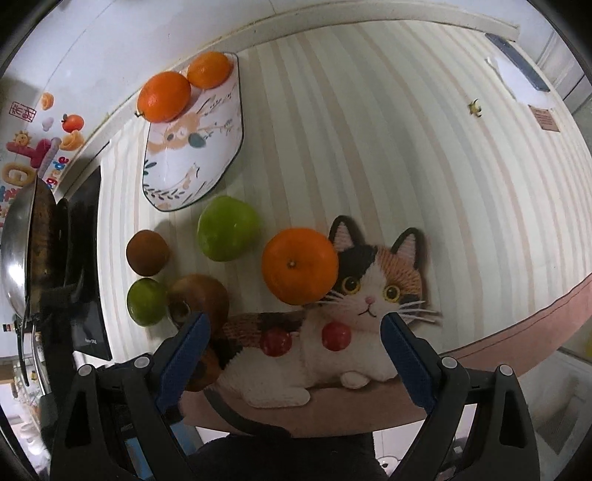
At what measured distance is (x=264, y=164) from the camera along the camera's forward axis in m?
0.233

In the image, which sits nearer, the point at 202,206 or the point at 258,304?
the point at 258,304

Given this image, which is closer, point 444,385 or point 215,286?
point 444,385

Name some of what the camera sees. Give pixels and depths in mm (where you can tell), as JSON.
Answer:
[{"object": "orange", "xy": [299, 266], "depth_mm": 166}, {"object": "cat-shaped mat", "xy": [370, 296], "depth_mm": 197}, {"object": "small card", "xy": [544, 118]}, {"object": "steel wok", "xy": [18, 259]}, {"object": "oval plate", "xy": [195, 162], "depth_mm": 250}]

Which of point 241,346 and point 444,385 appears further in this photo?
point 241,346

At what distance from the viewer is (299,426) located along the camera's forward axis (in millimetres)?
201

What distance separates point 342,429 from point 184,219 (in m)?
0.306

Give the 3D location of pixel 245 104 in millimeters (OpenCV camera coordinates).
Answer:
(-63, -191, 248)

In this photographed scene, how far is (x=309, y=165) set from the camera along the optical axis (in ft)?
0.724

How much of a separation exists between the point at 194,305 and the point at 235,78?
0.922 feet

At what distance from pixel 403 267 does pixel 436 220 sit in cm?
5.7

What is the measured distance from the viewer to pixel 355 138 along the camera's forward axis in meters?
0.211

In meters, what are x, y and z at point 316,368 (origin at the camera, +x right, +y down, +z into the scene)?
(0.022, 0.115, 0.203)

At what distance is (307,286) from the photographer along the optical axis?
0.166 meters

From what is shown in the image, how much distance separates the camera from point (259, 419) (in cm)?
21.3

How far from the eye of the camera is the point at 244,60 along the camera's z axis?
25.9 cm

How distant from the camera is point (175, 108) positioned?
0.238 m

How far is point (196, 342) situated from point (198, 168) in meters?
0.222
